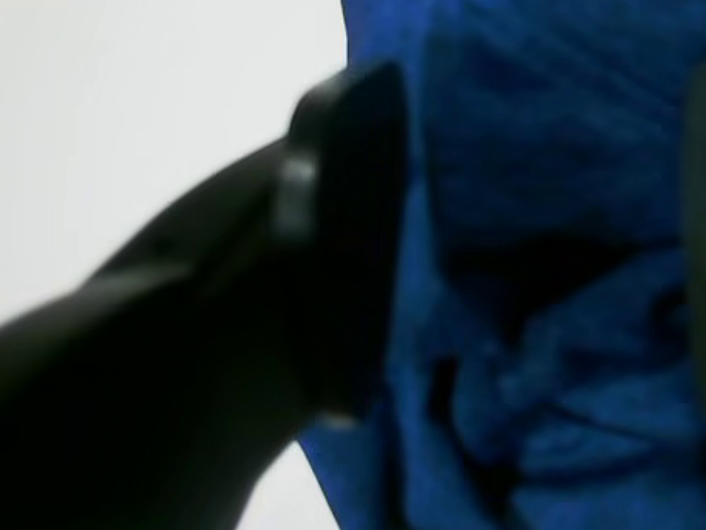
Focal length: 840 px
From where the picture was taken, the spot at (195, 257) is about 8.6 cm away.
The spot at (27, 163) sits 27.5 cm from the camera.
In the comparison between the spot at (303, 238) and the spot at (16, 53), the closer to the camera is the spot at (303, 238).
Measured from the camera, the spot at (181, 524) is 8.5 cm away.
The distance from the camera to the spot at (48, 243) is 26.8 cm.
